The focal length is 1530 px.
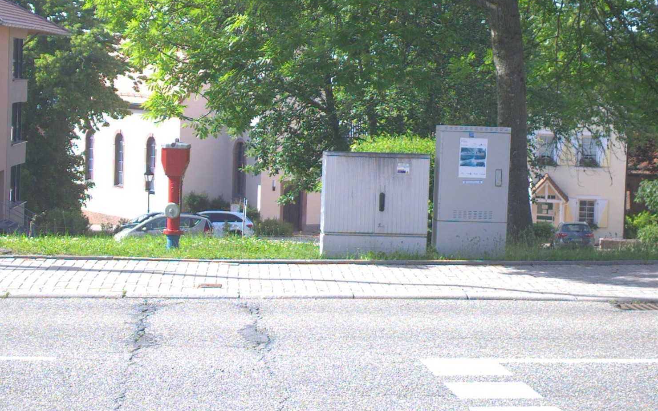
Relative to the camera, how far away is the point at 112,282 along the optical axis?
46.0ft

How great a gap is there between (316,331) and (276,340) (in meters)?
0.64

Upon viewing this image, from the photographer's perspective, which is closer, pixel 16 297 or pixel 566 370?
pixel 566 370

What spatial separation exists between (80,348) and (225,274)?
4310 mm

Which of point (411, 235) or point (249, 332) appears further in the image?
point (411, 235)

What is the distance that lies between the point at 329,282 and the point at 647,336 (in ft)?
11.9

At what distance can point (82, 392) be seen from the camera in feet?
29.1

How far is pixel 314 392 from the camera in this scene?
9024 mm

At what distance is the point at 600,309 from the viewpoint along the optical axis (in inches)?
520

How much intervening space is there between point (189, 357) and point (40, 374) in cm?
116

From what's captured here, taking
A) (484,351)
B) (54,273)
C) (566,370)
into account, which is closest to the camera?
(566,370)

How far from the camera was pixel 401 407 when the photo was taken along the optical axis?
28.1ft

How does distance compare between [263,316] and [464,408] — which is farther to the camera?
[263,316]

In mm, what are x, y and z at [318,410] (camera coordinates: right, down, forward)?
(-59, 1127, 8460)

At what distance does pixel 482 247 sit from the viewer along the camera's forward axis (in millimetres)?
16189

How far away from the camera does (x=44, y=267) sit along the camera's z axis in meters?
14.9

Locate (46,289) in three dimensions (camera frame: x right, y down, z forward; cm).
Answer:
(-255, 75, 1371)

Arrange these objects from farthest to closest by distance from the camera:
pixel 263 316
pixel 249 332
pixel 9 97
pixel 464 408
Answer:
pixel 9 97
pixel 263 316
pixel 249 332
pixel 464 408

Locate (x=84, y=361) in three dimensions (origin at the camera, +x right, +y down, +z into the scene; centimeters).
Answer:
(-159, 101, 988)

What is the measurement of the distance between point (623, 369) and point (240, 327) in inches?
121

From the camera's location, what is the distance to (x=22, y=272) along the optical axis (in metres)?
14.6

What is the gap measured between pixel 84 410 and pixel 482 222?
28.0ft

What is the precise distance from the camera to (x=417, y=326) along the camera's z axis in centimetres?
1185
